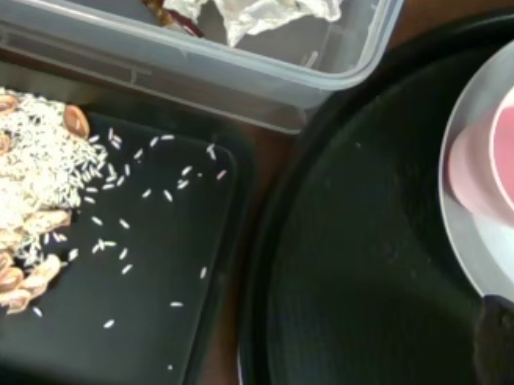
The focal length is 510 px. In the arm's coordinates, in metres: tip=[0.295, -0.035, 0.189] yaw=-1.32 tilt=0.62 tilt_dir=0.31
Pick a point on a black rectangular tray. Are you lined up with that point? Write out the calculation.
Black rectangular tray: at (79, 373)
Where the gripper would land if it went straight down: (243, 265)
Offset right in the image ≈ -0.091 m
Offset up in the image ≈ -0.060 m
Image right, in the arm's axes = (cos(yaw), sin(yaw)) = (cos(-1.32), sin(-1.32)) = (0.248, -0.969)
Image up, in the arm's axes = (-sin(yaw), cos(yaw)) = (0.969, 0.248)
Move = offset right * image right + offset up * image up = -0.091 * (0.248, -0.969) + (-0.060) * (0.969, 0.248) = (-0.081, 0.073) m
Target = tip + move = (0.295, -0.035) + (-0.081, 0.073) = (0.214, 0.038) m
Distance to move = sqrt((-0.081)^2 + 0.073^2) = 0.109 m
Lined up (within 0.02 m)? 0.109 >= 0.02, so no
